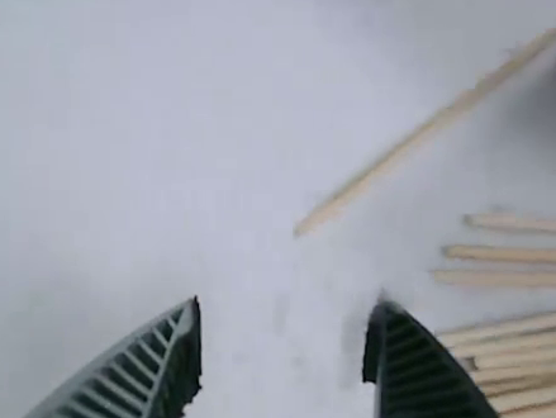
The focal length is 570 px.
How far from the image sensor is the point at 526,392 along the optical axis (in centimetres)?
21.6

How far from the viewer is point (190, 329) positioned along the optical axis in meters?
0.119

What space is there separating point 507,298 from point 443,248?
0.031 metres

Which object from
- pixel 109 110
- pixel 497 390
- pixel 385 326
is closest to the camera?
pixel 385 326

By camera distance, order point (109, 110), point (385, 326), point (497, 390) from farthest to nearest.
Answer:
1. point (109, 110)
2. point (497, 390)
3. point (385, 326)

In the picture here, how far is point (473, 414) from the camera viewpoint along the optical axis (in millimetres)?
93

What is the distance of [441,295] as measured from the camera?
0.240m

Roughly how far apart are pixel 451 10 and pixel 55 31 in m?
0.232

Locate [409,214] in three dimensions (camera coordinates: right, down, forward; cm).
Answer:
(5.7, 0.3, 25.7)

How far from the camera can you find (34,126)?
31.9 cm

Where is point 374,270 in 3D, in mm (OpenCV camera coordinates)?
(41, 26, 249)

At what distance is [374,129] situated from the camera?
0.909ft

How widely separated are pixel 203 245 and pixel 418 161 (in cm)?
10.6

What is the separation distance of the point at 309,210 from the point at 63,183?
13.4 cm

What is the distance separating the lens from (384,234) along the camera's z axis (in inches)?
10.03

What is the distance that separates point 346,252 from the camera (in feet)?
0.834

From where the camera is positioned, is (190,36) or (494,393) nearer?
(494,393)

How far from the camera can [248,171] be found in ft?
0.921

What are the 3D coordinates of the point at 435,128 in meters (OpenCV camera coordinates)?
(0.072, -0.037, 0.272)

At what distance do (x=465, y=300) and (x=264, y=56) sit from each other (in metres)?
0.161

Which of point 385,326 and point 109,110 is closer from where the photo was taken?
point 385,326

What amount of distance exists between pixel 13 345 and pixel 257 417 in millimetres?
124
